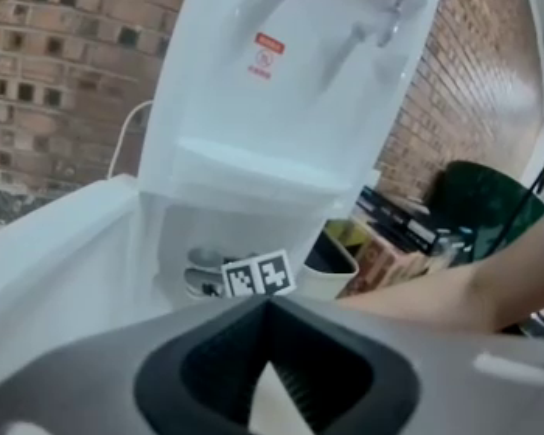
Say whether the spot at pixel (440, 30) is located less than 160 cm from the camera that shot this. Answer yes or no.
yes
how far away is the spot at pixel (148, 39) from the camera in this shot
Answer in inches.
That's 15.7 in.
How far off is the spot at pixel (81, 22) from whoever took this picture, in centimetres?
31.1 cm.
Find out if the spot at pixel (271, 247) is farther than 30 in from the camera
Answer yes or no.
no
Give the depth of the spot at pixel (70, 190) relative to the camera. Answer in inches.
Estimated at 19.7 in.
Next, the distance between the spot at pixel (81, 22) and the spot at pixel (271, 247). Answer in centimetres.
They're about 63.6 cm apart.
